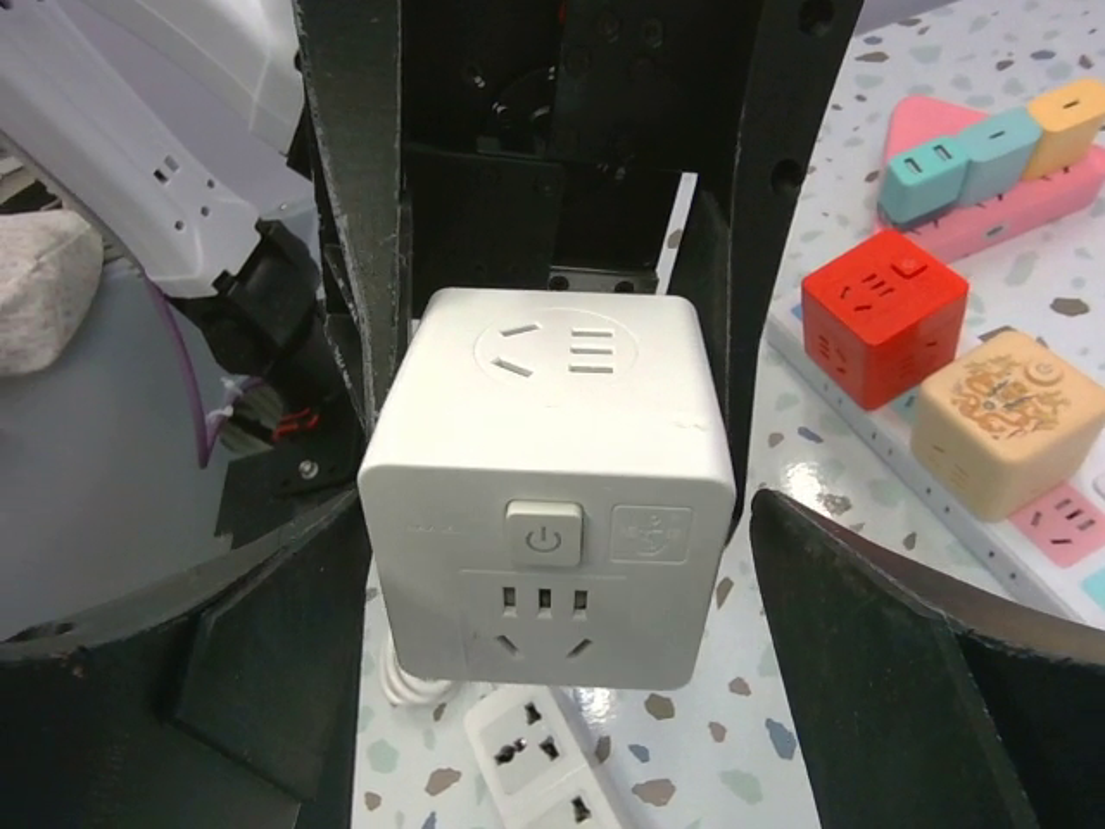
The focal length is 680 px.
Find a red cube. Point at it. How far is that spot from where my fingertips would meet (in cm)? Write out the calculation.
Where the fingertips would meet: pixel (559, 506), depth ~ 14.9 cm
Red cube: pixel (879, 310), depth ~ 33.2 cm
Ahead = object depth - fingertip depth = 33.2 - 14.9 = 18.3 cm
Right of the fingertips ~ 15.6 cm
Down from the fingertips ~ -7.4 cm
Straight-line distance = sqrt(ahead**2 + right**2 + down**2) = sqrt(18.3**2 + 15.6**2 + (-7.4)**2) = 25.2 cm
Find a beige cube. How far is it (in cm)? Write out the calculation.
Position in the image: (1010, 413)
Opposite edges: (944, 486), (1064, 359)
Size in the image = sqrt((1064 - 944)**2 + (486 - 359)**2) = 175 px
Real size ~ 7.5 cm
Distance = focal length * real size / size in the image = 680 * 7.5 / 175 = 29.1 cm
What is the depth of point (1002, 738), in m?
0.064
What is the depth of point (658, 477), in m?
0.101
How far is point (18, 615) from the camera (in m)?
0.516
